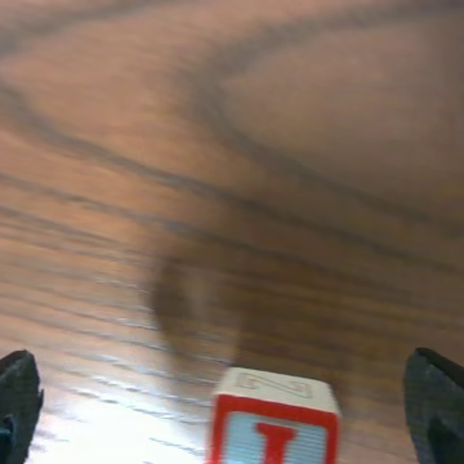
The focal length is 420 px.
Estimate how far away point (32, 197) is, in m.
0.143
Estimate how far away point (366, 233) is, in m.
0.124
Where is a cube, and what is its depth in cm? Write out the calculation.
Location: (275, 425)
Edges: (213, 415), (339, 415)
Size in the image = 339 − 213 = 126 px
Real size ≈ 2.8 cm
Distance = focal length × real size / size in the image = 420 × 2.8 / 126 = 9.3 cm
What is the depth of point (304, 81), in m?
0.133
